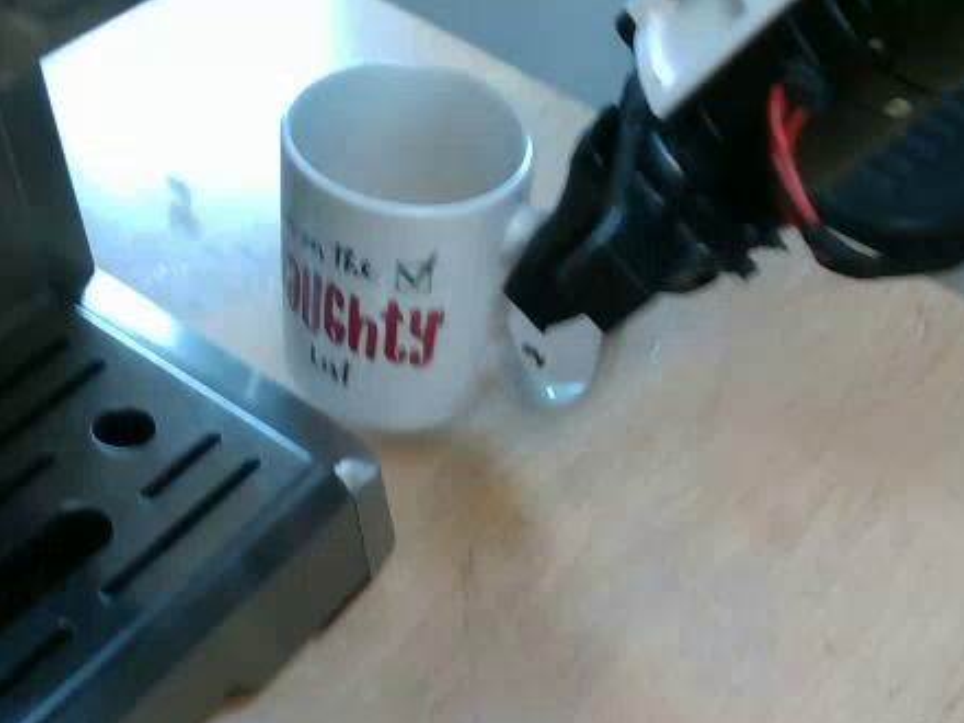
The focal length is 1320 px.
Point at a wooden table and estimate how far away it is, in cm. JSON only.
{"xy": [737, 634], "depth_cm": 46.6}
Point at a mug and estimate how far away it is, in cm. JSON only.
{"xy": [404, 235], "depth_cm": 39.9}
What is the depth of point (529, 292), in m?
0.404
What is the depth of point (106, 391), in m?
0.418
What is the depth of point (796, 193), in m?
0.344
